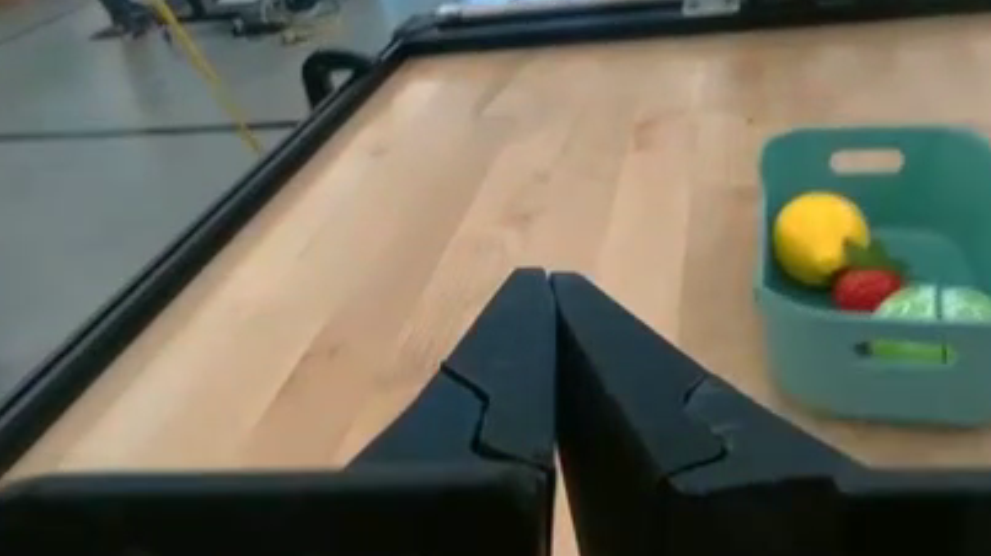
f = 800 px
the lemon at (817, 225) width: 4 cm
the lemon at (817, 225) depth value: 36 cm
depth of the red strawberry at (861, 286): 33 cm
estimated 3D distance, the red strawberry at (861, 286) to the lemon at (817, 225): 4 cm
